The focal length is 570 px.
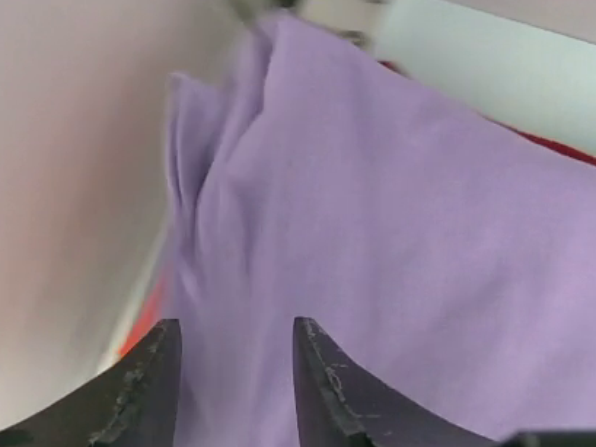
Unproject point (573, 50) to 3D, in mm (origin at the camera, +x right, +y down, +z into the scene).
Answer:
(118, -74, 263)

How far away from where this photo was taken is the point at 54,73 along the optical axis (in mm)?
204

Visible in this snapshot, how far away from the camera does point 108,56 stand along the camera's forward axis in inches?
8.91

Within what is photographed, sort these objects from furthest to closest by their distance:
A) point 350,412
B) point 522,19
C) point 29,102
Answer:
1. point 522,19
2. point 29,102
3. point 350,412

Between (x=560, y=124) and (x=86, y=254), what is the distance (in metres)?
0.218

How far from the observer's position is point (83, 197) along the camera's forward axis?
0.798 ft

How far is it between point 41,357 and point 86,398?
0.195 metres

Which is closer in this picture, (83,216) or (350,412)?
(350,412)

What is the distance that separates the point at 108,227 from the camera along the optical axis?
0.879ft

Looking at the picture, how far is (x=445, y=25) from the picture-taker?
280 millimetres

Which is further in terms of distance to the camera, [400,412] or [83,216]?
[83,216]

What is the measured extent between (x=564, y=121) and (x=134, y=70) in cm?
18.6

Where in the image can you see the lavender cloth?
(427, 233)

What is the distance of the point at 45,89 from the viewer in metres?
0.203

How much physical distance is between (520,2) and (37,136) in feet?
0.669

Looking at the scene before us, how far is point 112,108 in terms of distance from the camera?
240 millimetres

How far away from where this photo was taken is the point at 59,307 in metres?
0.256

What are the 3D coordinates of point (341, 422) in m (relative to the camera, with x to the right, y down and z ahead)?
(0.006, 0.030, 0.084)
